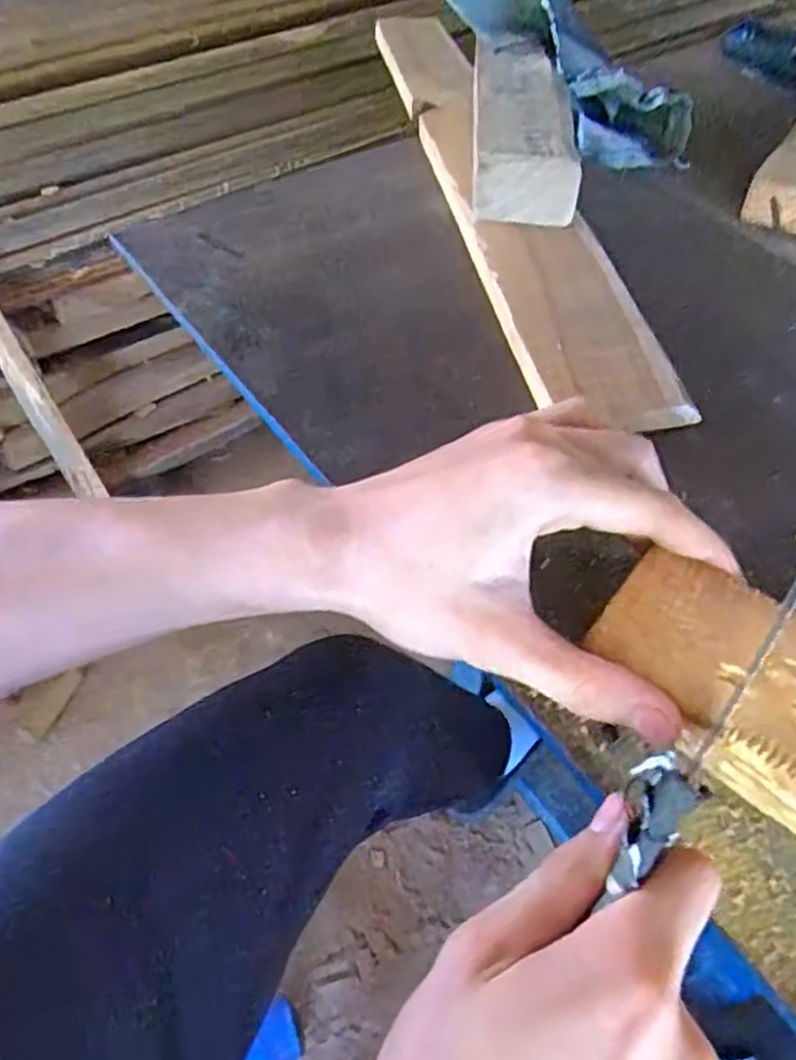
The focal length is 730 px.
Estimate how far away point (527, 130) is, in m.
0.451
